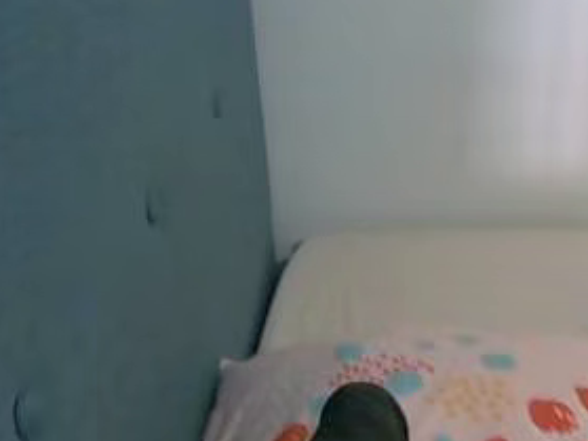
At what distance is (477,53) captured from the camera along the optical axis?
0.91m

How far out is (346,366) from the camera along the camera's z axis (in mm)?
591

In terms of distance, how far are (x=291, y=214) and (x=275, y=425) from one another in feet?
1.50

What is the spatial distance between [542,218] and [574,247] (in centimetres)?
6.8

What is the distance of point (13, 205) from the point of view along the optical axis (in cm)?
36.3

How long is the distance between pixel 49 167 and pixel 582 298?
599 millimetres

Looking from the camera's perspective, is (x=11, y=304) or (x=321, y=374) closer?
(x=11, y=304)

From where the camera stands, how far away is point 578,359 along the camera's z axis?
581 mm

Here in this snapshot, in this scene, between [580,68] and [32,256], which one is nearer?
[32,256]

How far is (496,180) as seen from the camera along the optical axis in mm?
960

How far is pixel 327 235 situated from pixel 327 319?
18.0cm

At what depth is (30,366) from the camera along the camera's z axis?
369mm

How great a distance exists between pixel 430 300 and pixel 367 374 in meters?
0.30

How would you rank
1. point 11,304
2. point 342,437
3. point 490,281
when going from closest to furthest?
point 342,437
point 11,304
point 490,281

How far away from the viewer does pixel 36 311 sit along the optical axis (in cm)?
37.8

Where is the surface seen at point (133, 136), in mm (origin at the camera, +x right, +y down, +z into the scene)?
(-89, -47, 514)

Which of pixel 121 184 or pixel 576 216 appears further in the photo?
pixel 576 216

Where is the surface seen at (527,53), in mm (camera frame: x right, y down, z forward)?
(251, -179, 902)

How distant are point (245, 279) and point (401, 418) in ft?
2.36

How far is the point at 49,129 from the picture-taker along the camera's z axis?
1.316ft

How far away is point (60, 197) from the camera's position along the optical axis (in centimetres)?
40.9

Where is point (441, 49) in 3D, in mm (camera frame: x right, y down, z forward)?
(158, -182, 912)

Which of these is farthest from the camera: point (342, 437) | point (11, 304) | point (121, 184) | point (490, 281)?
point (490, 281)
